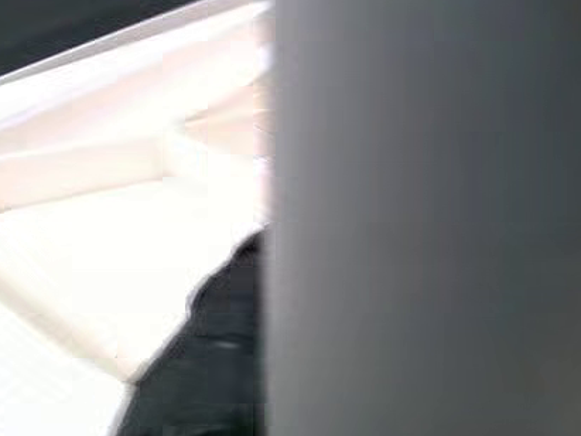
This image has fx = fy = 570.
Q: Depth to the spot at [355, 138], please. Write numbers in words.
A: Five centimetres
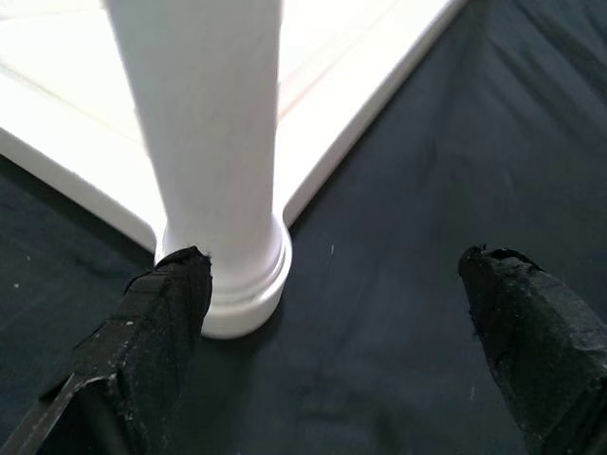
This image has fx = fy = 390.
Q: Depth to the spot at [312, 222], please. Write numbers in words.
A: Twenty-one centimetres
